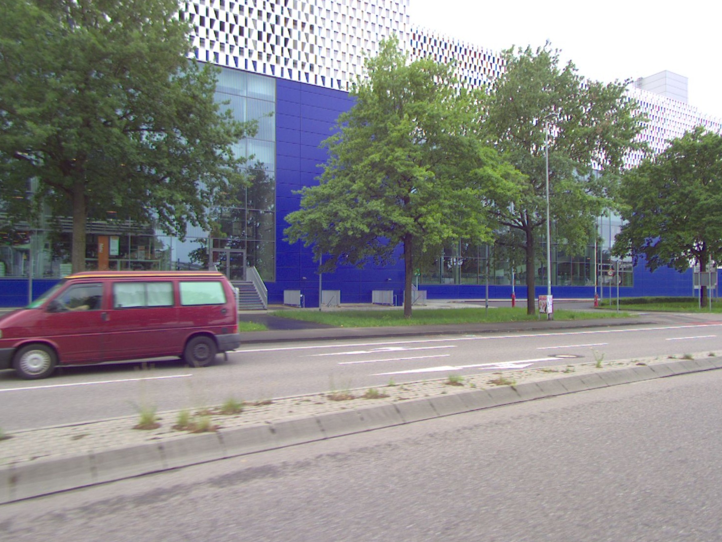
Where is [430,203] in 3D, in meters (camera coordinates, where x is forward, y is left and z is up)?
(22.46, -3.12, 2.96)

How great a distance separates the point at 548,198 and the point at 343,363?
2080cm

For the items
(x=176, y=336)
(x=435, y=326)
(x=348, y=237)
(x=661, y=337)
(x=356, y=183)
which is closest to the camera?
(x=176, y=336)

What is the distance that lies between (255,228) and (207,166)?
2828cm

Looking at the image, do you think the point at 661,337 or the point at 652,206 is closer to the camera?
the point at 661,337

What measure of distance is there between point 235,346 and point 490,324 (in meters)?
12.8

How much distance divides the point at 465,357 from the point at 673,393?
13.3 feet

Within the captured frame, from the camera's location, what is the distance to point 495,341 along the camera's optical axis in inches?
552

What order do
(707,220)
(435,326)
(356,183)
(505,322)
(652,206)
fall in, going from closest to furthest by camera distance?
1. (435,326)
2. (505,322)
3. (356,183)
4. (707,220)
5. (652,206)

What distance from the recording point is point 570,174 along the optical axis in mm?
26728

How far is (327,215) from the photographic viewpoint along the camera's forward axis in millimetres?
23454

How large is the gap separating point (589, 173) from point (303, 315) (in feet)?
58.2

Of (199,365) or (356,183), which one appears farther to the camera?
(356,183)

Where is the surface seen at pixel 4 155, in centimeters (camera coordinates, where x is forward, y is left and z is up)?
(1740, 1313, 408)

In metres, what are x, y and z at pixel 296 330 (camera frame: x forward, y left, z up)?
(16.78, 2.25, -2.00)

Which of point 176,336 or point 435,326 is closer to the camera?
point 176,336

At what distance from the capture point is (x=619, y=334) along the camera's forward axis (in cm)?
1604

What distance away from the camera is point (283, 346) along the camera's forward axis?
12885mm

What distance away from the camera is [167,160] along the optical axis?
18318 mm

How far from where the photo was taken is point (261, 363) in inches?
370

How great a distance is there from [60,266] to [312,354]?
2618 centimetres

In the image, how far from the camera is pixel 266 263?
45454mm

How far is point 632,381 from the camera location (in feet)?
24.1
